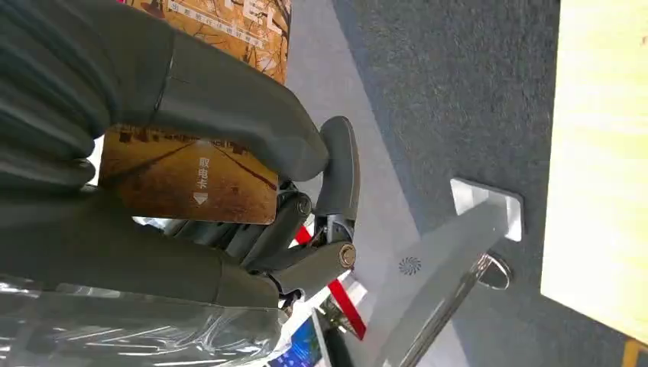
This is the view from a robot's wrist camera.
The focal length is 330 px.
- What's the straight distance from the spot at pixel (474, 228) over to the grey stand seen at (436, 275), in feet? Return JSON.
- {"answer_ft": 0.9}
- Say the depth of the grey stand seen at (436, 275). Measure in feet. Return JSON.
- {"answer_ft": 4.3}
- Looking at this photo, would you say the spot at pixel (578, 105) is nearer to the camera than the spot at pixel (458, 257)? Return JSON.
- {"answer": true}
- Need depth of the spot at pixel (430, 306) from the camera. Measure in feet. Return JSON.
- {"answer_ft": 4.4}
